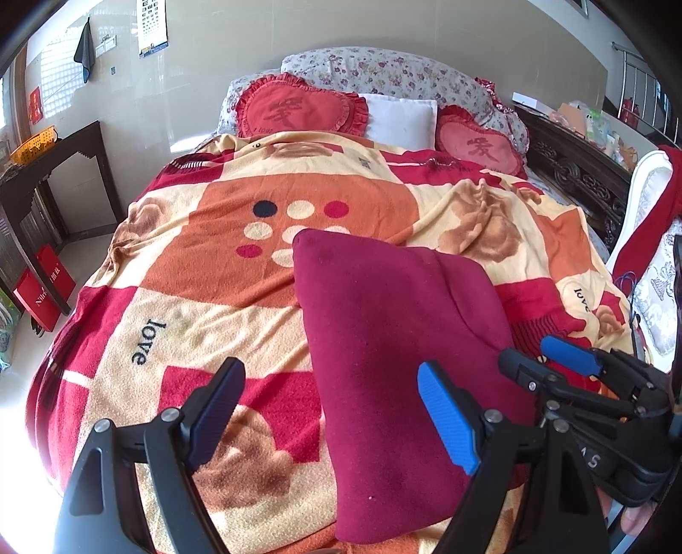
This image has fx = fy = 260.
- distance camera the spot at pixel (141, 185)
Options: 10.4 inches | 49.0 inches | 17.5 inches | 29.3 inches
- 49.0 inches
- Quick one: the spot at pixel (134, 363) or the spot at pixel (227, 464), which is farther out from the camera?
Options: the spot at pixel (227, 464) | the spot at pixel (134, 363)
- the spot at pixel (134, 363)
- Estimate depth: the spot at pixel (162, 348).
Options: 26.1 inches | 15.1 inches | 8.7 inches | 5.0 inches
- 8.7 inches
